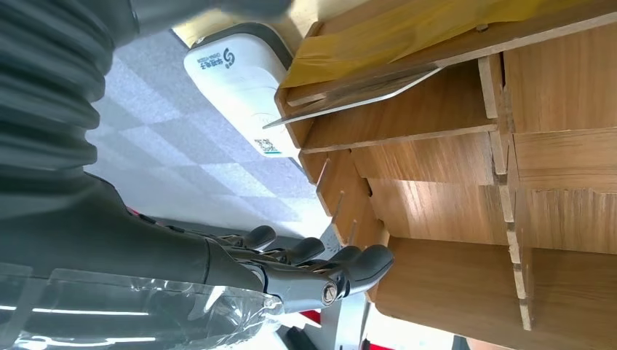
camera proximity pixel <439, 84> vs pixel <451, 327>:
pixel <439, 84>
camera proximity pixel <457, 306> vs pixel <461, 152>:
pixel <461, 152>
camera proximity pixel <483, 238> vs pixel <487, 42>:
pixel <487, 42>
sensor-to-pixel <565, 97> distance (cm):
11.8
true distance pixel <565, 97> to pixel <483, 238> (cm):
11.7
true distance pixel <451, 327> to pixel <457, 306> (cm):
1.4
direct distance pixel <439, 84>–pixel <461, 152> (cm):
3.7
